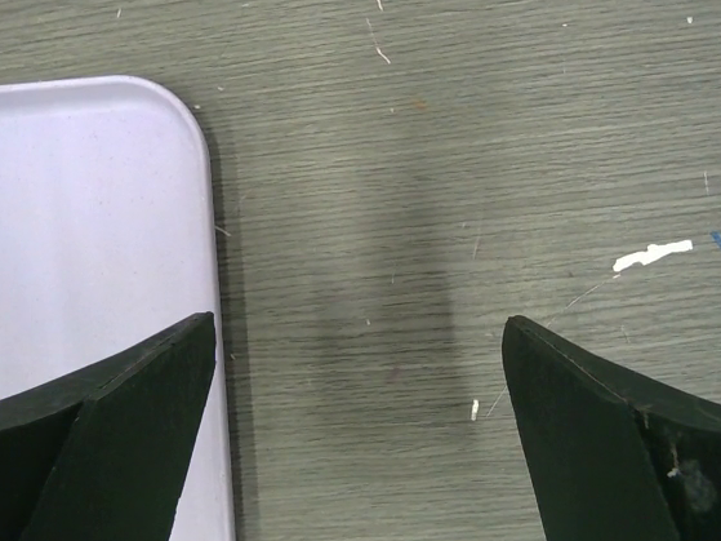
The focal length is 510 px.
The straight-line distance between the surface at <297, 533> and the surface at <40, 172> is 18.0 centimetres.
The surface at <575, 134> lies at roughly 19.5 centimetres from the camera.
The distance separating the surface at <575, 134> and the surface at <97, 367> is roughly 18.1 centimetres.
